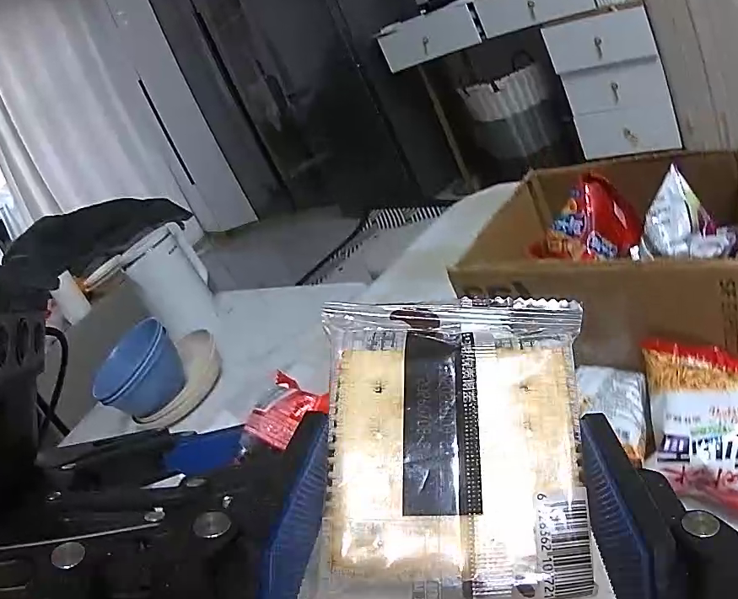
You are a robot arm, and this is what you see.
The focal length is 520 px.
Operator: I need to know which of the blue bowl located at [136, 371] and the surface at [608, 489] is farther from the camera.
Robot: the blue bowl located at [136, 371]
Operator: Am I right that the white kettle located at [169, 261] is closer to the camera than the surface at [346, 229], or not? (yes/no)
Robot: yes
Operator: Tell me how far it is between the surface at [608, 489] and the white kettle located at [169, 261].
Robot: approx. 3.9 ft
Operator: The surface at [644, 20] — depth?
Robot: approx. 4.5 ft
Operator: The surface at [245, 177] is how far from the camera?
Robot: approx. 11.2 ft
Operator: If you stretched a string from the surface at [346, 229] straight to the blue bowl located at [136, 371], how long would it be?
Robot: approx. 6.9 ft
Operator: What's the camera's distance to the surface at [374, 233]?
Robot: approx. 8.5 ft
